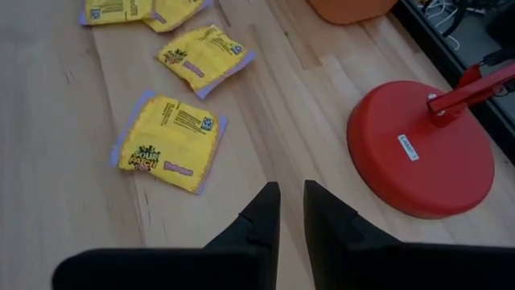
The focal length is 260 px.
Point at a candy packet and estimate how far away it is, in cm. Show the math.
Pixel: (111, 13)
Edge pixels: (81, 12), (153, 12)
Size in the image = 153 - 81 = 72 px
True size ≈ 7.4 cm
Depth = focal length * true size / size in the image = 260 * 7.4 / 72 = 26.7 cm
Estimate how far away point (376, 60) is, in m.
0.328
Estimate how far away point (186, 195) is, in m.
0.219
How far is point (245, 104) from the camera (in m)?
0.267
